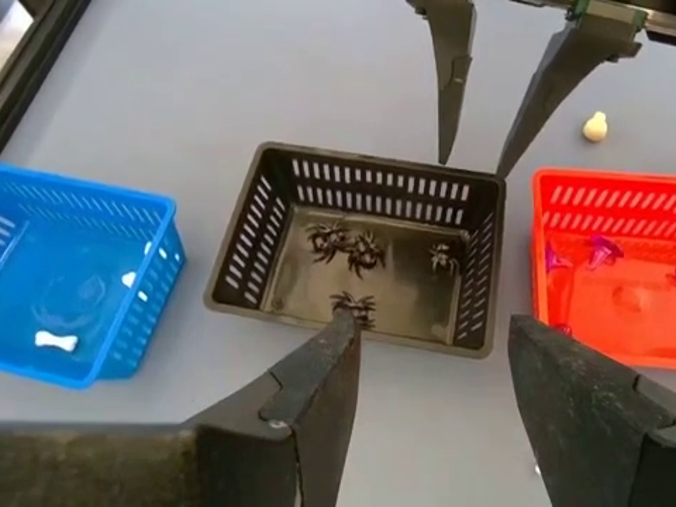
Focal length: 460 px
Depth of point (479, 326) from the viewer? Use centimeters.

Around 24.3 cm.

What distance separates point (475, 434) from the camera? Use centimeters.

Around 25.7 cm.

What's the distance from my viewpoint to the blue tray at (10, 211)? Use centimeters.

Around 33.6 cm.

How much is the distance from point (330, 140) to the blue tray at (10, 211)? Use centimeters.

Around 22.9 cm.

